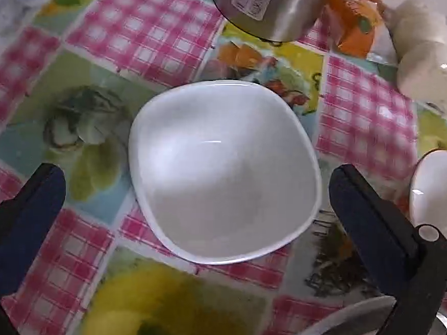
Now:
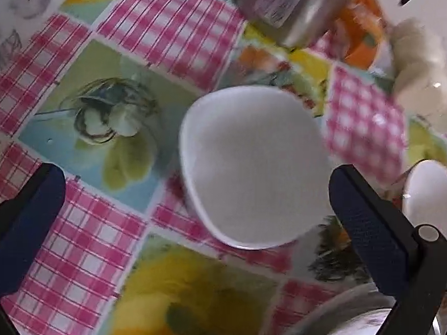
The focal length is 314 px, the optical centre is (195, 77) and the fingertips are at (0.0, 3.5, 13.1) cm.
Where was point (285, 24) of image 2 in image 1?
[266, 16]
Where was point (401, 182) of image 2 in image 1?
[408, 177]
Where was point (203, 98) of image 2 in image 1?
[160, 96]
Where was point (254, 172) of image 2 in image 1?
[229, 177]
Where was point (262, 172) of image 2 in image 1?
[237, 176]
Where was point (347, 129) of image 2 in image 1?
[346, 124]
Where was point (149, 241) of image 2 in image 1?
[117, 254]
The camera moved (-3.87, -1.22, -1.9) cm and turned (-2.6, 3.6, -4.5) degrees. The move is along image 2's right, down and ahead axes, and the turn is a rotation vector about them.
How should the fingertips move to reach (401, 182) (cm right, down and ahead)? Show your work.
Same point in image 1: (408, 177)
Lens distortion: too large to triangulate
Depth ≈ 22.3 cm
Right of the camera ≈ 18.3 cm
Down from the camera ≈ 9.3 cm
From the fingertips = (right, down, depth) − fingertips = (18.3, 9.3, 22.3) − (0.0, 3.5, 13.1) = (18.3, 5.8, 9.2) cm
Would closing now pinch that exact spot? no
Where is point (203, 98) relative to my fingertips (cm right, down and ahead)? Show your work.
Same point in image 1: (160, 96)
Lens distortion: small
Without the rotation = (160, 96) rotated by (2.6, -3.6, 4.5) degrees = (139, 78)
Disparity in x = 139 − 203 = -64 px
Pixels from centre = 139 − 195 = -56 px
Depth = (focal length × move right − pixels from centre × move ahead) / disparity = (314 × (-3.87) − (-56) × (-1.9)) / (-64) = (-1215.18 − 106.4) / (-64) = -1321.58 / (-64) = 20.6 cm
Right of the camera = (x − centre x) × depth / focal length = (203 − 195) × 20.6 / 314 = 0.5 cm
Down from the camera = (y − centre y) × depth / focal length = (98 − 77) × 20.6 / 314 = 1.4 cm
From the fingertips = (right, down, depth) − fingertips = (0.5, 1.4, 20.6) − (0.0, 3.5, 13.1) = (0.5, -2.1, 7.5) cm
Would closing now pinch that exact spot? no
